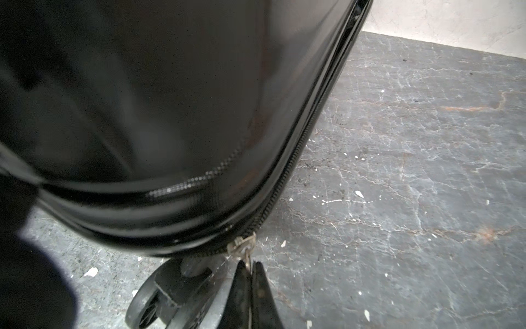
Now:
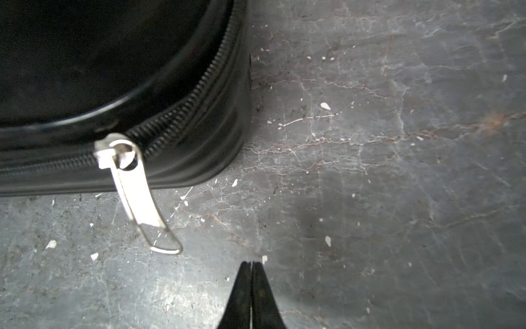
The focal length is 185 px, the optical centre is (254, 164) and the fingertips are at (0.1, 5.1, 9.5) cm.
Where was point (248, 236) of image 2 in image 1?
[294, 298]
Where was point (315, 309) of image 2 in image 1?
out of view
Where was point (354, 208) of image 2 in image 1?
[387, 287]
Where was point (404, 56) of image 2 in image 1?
[415, 170]
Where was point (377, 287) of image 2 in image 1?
out of view
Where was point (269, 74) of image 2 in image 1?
[314, 159]
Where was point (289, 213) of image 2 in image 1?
[332, 281]
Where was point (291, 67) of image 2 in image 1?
[331, 158]
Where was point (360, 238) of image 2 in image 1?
[395, 317]
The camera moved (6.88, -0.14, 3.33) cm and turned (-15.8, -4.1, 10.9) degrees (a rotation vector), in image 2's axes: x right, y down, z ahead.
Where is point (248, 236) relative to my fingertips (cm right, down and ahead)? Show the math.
In image 1: (294, 298)
Lens distortion: small
Corrected for the turn = (294, 298) rotated by (15.8, 4.1, -10.9) degrees = (319, 224)
Disparity in x = 319 - 248 = 71 px
Pixels from centre = 319 - 254 = 65 px
Depth = (focal length * move right - pixels from centre * move ahead) / disparity = (185 * 6.88 - 65 * 3.33) / 71 = (1272.8 - 216.45) / 71 = 1056.35 / 71 = 14.9 cm
Right of the camera: about -0.5 cm
Down from the camera: about 5.4 cm
From the fingertips = (right, down, depth) - fingertips = (-0.5, 5.4, 14.9) - (0.1, 5.1, 9.5) = (-0.6, 0.3, 5.4) cm
Would closing now pinch that exact spot? no
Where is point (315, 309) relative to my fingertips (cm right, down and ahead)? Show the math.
In image 1: out of view, so can't triangulate
Estimated depth: about 13.1 cm
Right of the camera: about 4.3 cm
Down from the camera: about 9.6 cm
From the fingertips = (right, down, depth) - fingertips = (4.3, 9.6, 13.1) - (0.1, 5.1, 9.5) = (4.2, 4.5, 3.6) cm
Would closing now pinch that exact spot? no
